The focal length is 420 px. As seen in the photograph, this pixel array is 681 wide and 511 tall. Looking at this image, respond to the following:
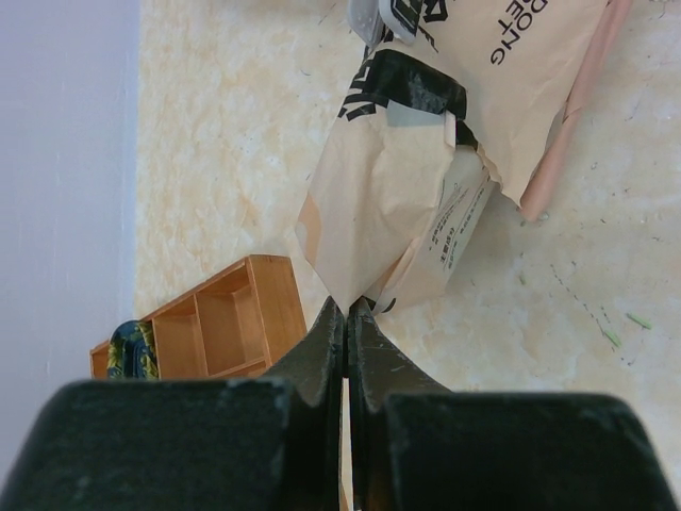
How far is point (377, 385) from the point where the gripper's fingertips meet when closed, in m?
0.072

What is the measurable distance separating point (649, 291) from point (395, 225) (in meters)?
0.174

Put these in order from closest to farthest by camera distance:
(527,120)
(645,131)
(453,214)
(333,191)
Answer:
(333,191) < (453,214) < (527,120) < (645,131)

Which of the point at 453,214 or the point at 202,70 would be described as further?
the point at 202,70

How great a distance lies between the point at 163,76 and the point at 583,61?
551 mm

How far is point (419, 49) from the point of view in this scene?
141mm

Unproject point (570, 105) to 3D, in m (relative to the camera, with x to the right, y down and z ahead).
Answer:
(0.107, -0.071, 0.196)

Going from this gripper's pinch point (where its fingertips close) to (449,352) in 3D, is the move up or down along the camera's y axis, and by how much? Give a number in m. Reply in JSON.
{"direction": "down", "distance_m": 0.048}

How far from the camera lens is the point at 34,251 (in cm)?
52.1

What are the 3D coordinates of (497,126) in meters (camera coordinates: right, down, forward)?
(0.067, -0.057, 0.183)

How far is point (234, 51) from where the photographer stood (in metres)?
0.470

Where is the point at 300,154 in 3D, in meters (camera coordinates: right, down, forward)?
(-0.043, -0.095, 0.393)

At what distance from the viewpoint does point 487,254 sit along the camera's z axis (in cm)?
27.7

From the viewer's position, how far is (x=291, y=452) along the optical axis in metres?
0.035

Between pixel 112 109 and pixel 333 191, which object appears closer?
pixel 333 191

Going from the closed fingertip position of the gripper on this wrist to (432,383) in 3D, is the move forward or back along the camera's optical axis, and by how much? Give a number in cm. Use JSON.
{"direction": "back", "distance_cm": 6.9}

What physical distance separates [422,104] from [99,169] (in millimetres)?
598

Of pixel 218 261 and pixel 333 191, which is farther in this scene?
pixel 218 261

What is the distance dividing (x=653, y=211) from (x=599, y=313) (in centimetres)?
6.2

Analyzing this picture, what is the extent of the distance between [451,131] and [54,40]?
65.9 centimetres

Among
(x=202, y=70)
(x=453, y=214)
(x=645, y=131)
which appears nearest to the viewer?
(x=453, y=214)

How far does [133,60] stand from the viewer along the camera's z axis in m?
0.632

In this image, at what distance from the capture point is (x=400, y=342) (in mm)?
314

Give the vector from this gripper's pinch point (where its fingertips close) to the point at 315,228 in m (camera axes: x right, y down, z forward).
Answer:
(-0.011, -0.028, -0.011)

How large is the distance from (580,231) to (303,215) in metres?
0.182

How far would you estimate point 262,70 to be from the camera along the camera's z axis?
43.7cm

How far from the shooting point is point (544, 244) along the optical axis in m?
0.256
